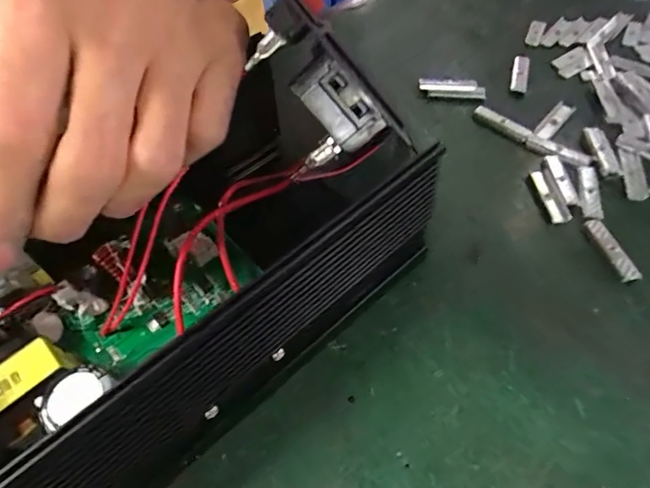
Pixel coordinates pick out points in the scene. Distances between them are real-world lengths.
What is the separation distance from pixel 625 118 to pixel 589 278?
0.090 meters

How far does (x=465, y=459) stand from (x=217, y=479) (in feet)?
0.265

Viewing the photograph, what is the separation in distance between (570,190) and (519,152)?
0.031 meters

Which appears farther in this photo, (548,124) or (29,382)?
(548,124)

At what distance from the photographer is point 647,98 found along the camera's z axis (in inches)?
9.18

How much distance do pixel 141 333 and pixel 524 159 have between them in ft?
0.603

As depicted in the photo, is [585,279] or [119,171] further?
[585,279]

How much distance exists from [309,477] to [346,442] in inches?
0.63

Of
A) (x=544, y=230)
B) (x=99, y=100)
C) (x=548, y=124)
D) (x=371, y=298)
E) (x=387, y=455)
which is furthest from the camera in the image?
(x=548, y=124)

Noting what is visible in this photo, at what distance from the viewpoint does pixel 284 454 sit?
15.8 cm

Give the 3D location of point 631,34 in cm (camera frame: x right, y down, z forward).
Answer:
(16.9, -11.6, 26.2)

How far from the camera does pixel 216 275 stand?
0.189m

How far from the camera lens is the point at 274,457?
158mm

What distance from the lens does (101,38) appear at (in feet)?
0.441

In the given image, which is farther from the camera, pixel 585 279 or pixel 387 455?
pixel 585 279

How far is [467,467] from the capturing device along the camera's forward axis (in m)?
0.151

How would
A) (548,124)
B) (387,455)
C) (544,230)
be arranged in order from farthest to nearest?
(548,124) → (544,230) → (387,455)

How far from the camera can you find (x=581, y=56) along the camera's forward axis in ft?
0.851

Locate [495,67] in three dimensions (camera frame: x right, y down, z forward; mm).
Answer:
(100, -104, 279)

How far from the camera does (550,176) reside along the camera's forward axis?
0.698ft

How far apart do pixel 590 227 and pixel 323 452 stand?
0.459 ft

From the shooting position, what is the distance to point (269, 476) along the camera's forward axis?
0.506ft

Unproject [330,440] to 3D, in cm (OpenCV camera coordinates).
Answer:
(0.2, 6.6, 16.0)
